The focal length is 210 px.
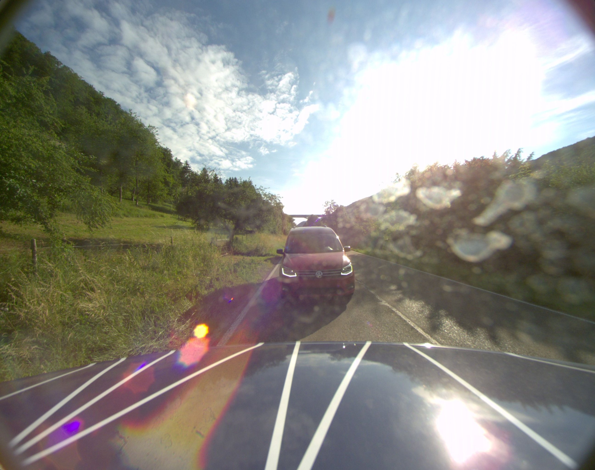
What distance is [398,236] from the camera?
1897cm

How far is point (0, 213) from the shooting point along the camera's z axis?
6898mm

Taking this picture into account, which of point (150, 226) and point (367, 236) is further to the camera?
point (150, 226)

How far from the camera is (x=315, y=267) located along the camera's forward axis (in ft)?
15.5

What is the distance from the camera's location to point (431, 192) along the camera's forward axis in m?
13.6

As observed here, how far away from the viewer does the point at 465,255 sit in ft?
39.5

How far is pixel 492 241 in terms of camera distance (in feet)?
34.2

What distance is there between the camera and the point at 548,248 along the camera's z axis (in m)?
7.86

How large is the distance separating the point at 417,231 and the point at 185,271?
549 inches

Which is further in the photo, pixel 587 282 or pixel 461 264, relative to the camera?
pixel 461 264

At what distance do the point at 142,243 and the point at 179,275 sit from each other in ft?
44.3

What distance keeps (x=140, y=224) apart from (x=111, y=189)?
35.4m

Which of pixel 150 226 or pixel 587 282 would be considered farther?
pixel 150 226

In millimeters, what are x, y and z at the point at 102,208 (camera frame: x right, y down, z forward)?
(-6487, -934, 6904)

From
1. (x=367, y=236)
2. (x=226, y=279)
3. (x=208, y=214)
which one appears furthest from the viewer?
(x=367, y=236)

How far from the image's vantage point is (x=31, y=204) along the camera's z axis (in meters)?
6.09

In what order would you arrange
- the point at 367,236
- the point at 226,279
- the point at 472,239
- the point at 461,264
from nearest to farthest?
the point at 226,279, the point at 472,239, the point at 461,264, the point at 367,236

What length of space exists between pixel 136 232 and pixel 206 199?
9.49 metres

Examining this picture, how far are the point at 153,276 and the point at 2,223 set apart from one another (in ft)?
19.7

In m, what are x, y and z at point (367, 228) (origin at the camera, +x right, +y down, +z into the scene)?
(8.33, -1.13, 25.41)

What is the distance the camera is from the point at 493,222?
948 centimetres

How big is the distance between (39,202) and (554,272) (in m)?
19.1

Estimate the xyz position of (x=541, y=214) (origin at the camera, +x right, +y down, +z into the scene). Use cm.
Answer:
(866, -82, 744)
